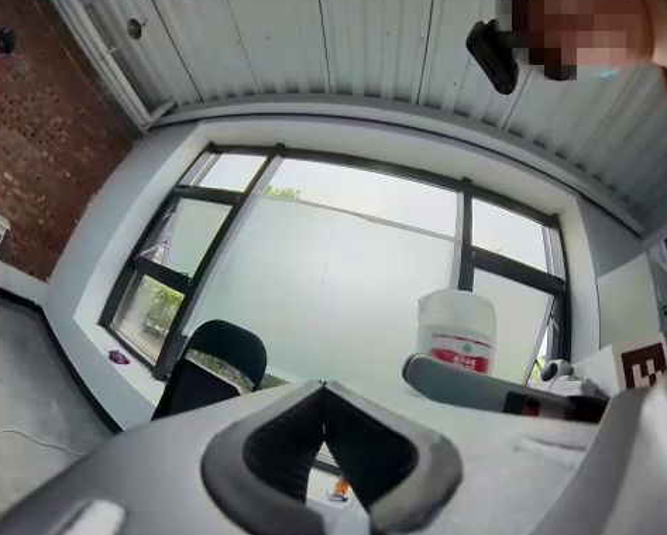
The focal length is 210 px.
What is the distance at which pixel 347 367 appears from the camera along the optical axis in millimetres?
1126

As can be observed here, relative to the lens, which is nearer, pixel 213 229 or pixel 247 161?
pixel 213 229

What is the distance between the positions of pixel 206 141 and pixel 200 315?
5.999 ft

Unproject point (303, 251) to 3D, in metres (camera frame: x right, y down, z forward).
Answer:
(-0.198, -0.105, 1.418)

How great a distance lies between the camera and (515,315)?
113.2 cm

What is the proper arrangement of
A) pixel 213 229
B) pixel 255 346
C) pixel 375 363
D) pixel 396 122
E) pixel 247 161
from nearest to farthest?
pixel 255 346 → pixel 375 363 → pixel 396 122 → pixel 213 229 → pixel 247 161

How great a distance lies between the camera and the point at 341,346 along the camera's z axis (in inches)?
46.11

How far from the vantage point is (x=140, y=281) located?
5.022 feet

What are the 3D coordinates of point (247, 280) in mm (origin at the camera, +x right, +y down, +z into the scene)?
(-581, 84, 1371)

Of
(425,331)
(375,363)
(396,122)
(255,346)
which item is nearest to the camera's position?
(425,331)

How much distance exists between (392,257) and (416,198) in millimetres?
561

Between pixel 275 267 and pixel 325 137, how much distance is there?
112.6 centimetres

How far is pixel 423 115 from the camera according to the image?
1.29 metres

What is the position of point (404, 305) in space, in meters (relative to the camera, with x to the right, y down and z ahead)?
(0.422, 0.225, 1.234)

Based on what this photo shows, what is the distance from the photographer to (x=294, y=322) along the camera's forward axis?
1.24 meters

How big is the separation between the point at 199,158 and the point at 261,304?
1749 mm

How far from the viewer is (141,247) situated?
4.836 feet

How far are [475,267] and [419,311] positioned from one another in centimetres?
85.0

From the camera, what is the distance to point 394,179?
1.63m

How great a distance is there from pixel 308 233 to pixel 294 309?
540 mm

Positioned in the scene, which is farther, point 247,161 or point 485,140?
point 247,161

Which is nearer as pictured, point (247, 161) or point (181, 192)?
point (181, 192)

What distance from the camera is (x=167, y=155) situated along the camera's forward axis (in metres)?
1.56
